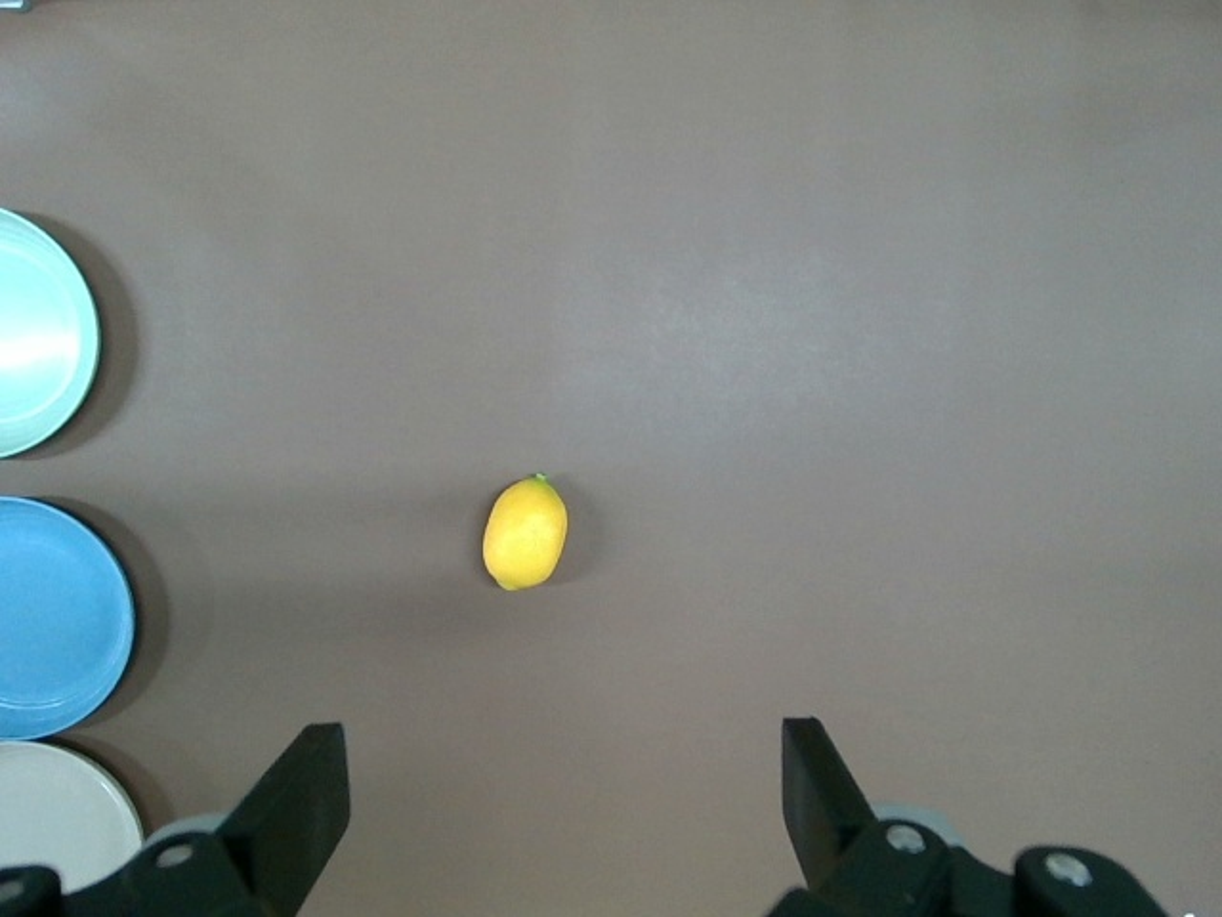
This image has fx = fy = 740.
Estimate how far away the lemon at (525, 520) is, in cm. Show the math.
Real size ~ 8.2 cm
Edge pixels: (525, 480), (525, 587)
Apparent size = 587 - 480 = 107 px
Depth = focal length * real size / apparent size = 740 * 8.2 / 107 = 56.7 cm
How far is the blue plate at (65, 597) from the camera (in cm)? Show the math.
Real size ~ 17.3 cm
Edge pixels: (67, 514), (67, 726)
Apparent size = 726 - 514 = 212 px
Depth = focal length * real size / apparent size = 740 * 17.3 / 212 = 60.4 cm
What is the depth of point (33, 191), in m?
0.59
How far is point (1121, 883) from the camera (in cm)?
9.4
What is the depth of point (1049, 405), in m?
0.62
